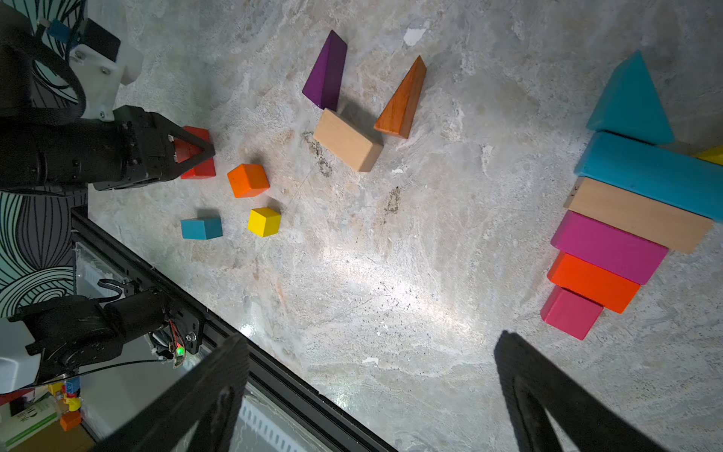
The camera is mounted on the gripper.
Q: Estimate how far from the lens point [191, 158] is. Reply in plain English.
A: Its depth is about 11.7 inches.
Q: How much further from the camera does point [195, 51] appear to be than point [496, 227]? Reply in plain English.
A: Something like 4.1 inches.
Q: Measure how far point [195, 51] and point [461, 159] are from each other. Reply in plain English.
A: Somewhere around 14.0 inches.
